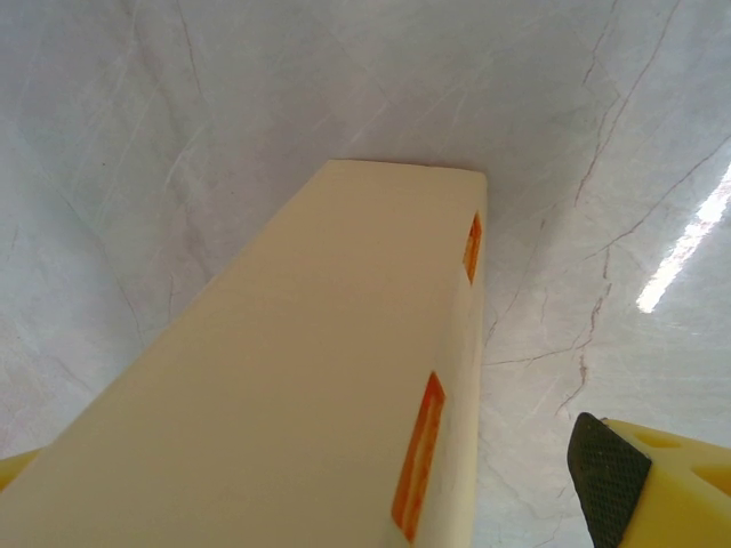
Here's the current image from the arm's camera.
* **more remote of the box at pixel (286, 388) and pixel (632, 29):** pixel (632, 29)
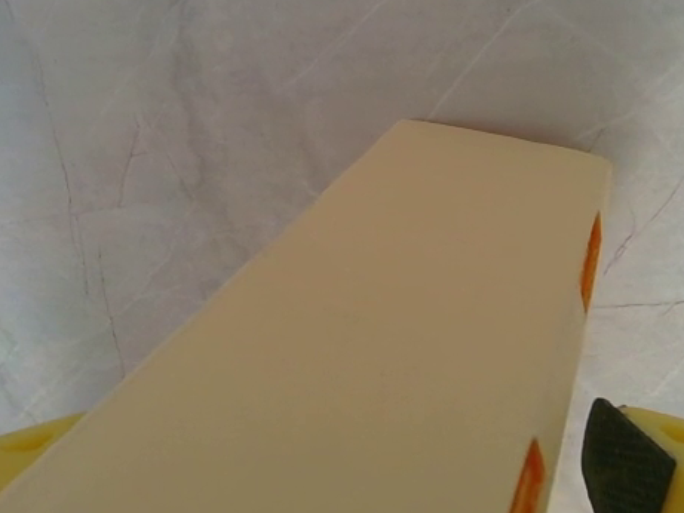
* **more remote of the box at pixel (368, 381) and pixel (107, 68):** pixel (107, 68)
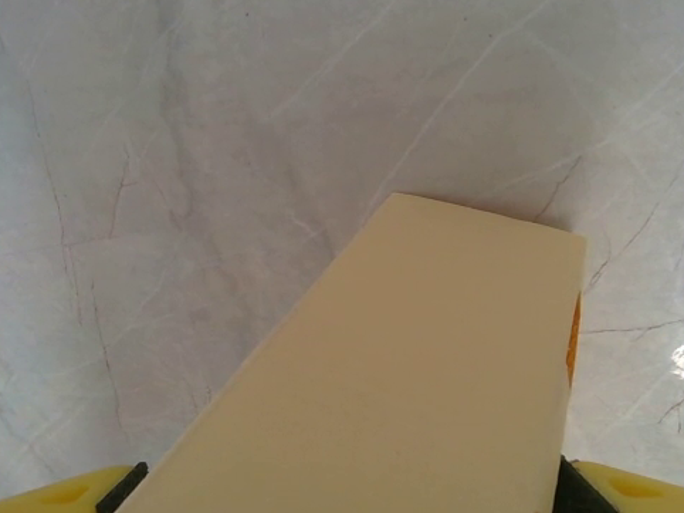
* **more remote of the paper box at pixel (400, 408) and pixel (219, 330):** pixel (219, 330)
